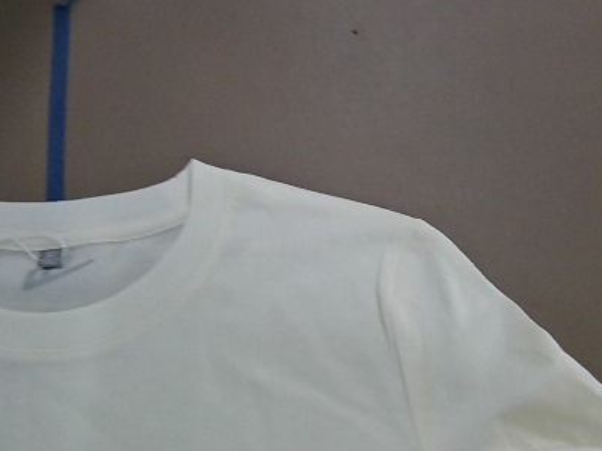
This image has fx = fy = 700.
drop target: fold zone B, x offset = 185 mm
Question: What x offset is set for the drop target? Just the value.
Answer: 185 mm

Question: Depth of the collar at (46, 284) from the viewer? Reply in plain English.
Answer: Roughly 0.381 m from the viewpoint.

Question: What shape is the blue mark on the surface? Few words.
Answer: A long, narrow strip

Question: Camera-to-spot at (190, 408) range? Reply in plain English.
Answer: Maybe 0.366 m.

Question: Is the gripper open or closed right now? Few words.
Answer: Can't tell, no gripper in view

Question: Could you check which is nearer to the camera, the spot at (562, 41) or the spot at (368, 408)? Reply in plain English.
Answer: The nearer one is the spot at (368, 408).

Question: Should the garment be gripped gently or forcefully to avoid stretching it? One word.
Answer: Gently

